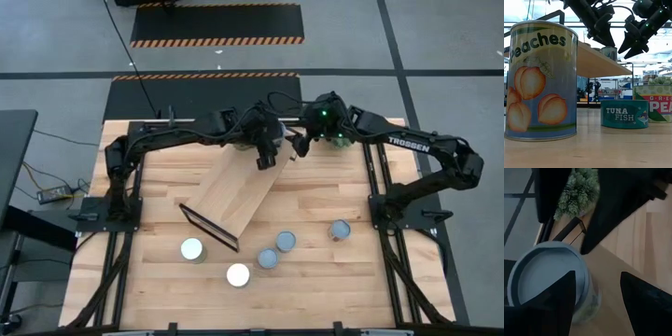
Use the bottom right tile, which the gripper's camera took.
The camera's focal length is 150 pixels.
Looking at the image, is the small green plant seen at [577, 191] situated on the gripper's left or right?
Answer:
Left.
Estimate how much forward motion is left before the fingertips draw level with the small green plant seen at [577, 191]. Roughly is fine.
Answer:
Approx. 25 cm.
